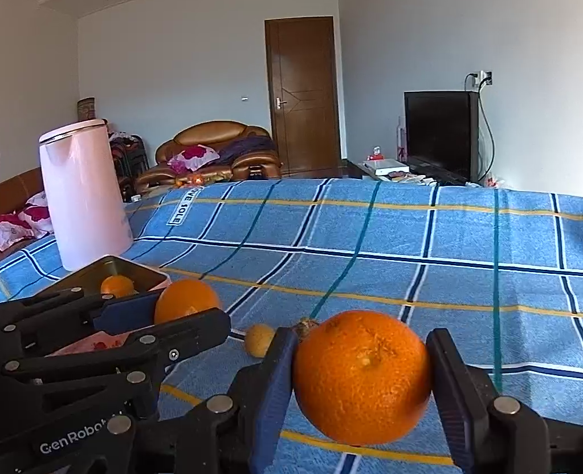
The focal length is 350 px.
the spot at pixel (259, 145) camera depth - 3.7 m
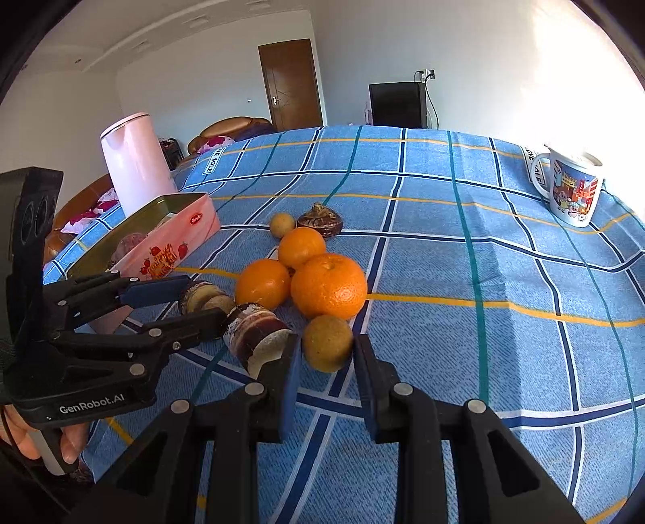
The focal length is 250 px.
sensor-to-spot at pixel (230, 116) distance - 3.3 m
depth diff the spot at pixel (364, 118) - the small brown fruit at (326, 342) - 2.3 m
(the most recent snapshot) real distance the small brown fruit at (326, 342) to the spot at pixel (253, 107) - 4.4 m
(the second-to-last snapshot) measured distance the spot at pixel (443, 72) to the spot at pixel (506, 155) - 0.8 m
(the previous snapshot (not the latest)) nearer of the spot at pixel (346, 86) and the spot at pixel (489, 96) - the spot at pixel (489, 96)
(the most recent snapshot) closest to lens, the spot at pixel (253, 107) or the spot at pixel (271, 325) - the spot at pixel (271, 325)
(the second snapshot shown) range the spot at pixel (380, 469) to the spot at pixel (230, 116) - 4.5 m
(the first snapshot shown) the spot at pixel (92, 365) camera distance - 0.1 m
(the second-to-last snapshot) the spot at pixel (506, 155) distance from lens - 1.4 m
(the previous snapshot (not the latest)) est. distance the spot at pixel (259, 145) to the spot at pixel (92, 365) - 3.7 m
